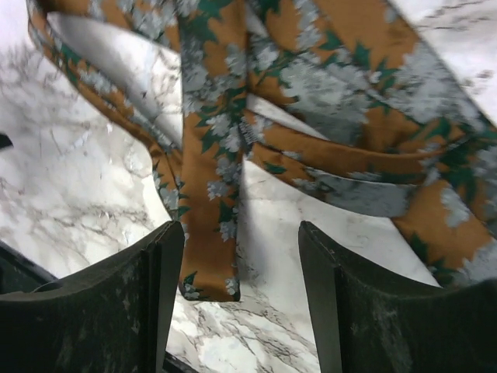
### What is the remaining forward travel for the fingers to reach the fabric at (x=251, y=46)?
Around 3.8 inches forward.

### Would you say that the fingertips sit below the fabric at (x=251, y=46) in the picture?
Yes.

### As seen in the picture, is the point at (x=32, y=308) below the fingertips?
Yes.

